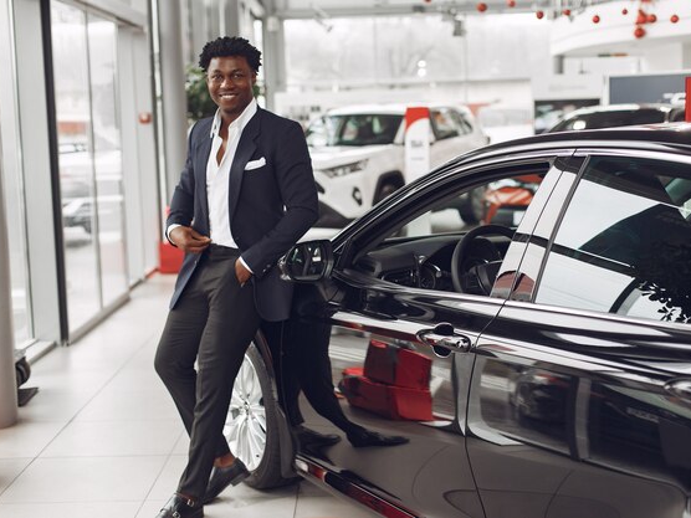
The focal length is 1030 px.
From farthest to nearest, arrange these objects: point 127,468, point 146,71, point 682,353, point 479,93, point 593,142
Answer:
1. point 479,93
2. point 146,71
3. point 127,468
4. point 593,142
5. point 682,353

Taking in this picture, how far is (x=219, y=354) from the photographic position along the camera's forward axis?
11.4 ft

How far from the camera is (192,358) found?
3.61m

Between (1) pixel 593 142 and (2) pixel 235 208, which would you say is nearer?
(1) pixel 593 142

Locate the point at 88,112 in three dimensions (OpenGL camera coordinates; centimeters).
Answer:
(-206, 118, -833)

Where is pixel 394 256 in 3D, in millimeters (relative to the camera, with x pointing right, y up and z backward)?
(172, 9, -3623)

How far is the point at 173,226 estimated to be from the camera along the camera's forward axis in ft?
11.8

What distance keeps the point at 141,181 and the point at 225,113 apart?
7.38 metres

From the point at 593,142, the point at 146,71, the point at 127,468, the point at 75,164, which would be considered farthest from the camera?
the point at 146,71

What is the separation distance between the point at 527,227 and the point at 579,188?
17cm

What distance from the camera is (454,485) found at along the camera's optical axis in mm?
2746

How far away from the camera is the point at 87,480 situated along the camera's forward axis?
14.3 feet

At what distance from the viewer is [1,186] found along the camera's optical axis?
17.0 ft

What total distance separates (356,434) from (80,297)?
5033mm

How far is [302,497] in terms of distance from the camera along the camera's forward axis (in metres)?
3.97

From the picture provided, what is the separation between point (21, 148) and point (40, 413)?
7.50 ft

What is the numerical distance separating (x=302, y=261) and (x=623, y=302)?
4.17ft

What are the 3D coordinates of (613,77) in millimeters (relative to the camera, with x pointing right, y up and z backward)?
(2528, 1713, -9724)

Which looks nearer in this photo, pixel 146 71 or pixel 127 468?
pixel 127 468

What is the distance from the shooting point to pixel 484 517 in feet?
8.73

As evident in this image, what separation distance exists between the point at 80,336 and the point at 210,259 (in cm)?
425

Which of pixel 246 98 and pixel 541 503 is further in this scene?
pixel 246 98

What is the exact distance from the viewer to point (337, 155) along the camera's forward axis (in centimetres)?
1242
